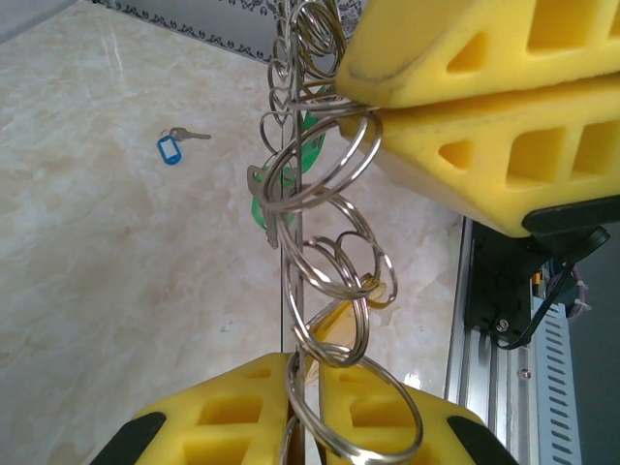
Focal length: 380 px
- camera-to-point at (111, 49) minus camera-to-point at (118, 172)?
- Approximately 5.4 inches.
- camera-to-point at (44, 213) minus camera-to-point at (22, 402)?
- Approximately 4.0 inches.
- camera-to-point at (20, 244) minus camera-to-point at (267, 423)?
- Approximately 12.4 inches.
